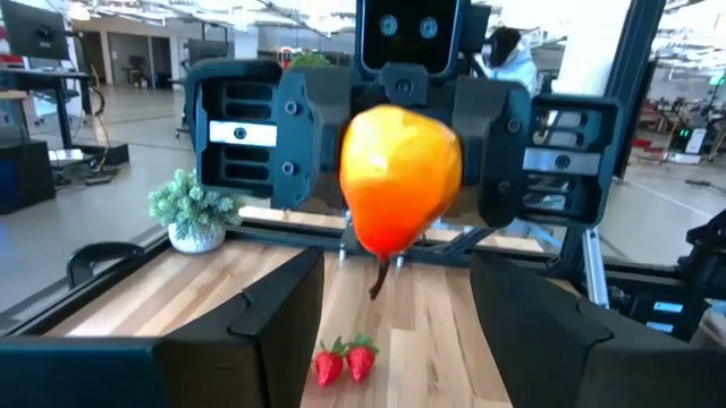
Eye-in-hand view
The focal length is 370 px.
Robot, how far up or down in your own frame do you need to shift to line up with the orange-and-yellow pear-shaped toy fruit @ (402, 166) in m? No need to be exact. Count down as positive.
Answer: -0.04
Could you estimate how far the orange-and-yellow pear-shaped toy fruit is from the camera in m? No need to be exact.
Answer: 0.08
